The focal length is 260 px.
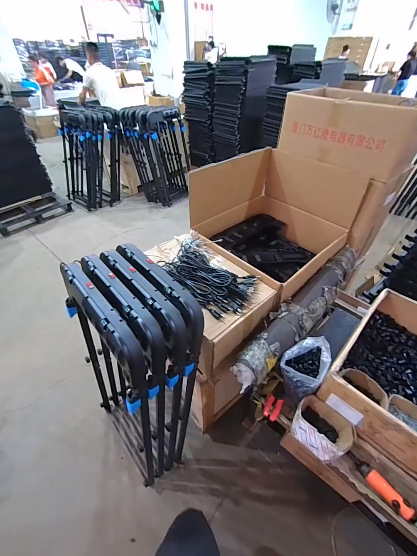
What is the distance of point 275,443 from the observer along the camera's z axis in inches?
53.63

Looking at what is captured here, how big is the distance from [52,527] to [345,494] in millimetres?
1316

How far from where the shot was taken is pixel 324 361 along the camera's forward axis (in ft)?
2.783

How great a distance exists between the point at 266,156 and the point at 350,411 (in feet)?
3.893

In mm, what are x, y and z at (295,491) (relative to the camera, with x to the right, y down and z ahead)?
(422, 1030, 1234)

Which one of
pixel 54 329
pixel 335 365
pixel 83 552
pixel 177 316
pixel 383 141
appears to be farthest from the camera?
pixel 54 329

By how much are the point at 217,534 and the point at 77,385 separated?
1039 mm

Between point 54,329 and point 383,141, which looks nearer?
point 383,141

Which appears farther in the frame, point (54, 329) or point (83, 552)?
point (54, 329)

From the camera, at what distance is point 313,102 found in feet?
3.592

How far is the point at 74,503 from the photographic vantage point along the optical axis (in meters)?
1.233

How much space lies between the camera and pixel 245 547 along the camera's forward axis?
3.646 feet

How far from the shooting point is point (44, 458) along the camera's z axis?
52.23 inches

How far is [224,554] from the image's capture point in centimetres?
109.3

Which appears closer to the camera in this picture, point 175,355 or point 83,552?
point 175,355

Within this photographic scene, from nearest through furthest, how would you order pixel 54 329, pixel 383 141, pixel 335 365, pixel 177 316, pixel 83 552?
pixel 177 316 < pixel 335 365 < pixel 383 141 < pixel 83 552 < pixel 54 329

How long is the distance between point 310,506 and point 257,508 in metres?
0.247

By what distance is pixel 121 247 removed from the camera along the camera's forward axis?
0.948m

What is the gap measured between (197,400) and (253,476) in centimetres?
48.2

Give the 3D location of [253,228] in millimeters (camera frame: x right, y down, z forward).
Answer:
(248, -271, 1395)

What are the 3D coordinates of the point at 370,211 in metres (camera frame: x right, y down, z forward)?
(0.752, -0.310, 1.187)

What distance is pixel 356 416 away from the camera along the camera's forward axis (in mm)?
781

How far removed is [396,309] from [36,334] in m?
1.982
